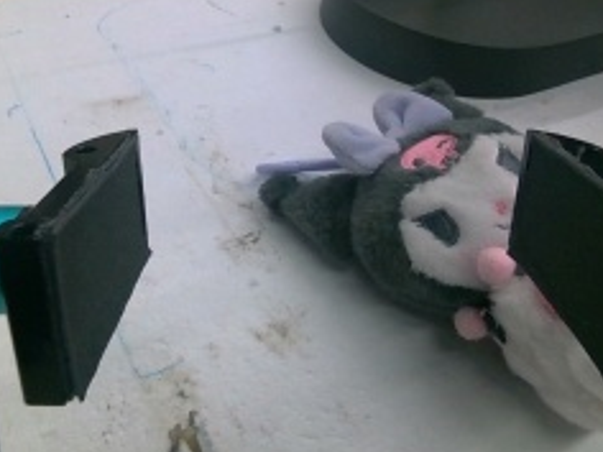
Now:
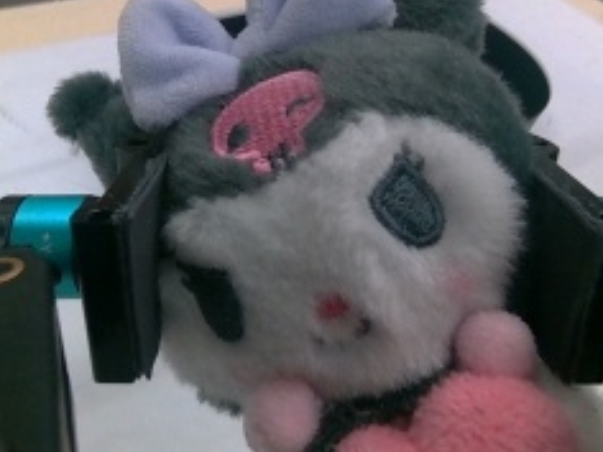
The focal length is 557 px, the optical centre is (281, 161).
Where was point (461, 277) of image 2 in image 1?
out of view
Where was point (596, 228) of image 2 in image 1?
on the gripper
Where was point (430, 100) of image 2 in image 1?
moved
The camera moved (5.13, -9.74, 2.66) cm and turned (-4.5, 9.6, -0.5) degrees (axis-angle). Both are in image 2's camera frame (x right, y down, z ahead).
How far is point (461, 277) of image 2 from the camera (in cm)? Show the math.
Match in image 1: out of view, so can't triangulate
Depth by eye: about 7.8 cm
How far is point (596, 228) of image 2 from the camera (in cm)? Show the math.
Match in image 1: it moves with the camera, so can't triangulate
Depth by eye: about 7.3 cm
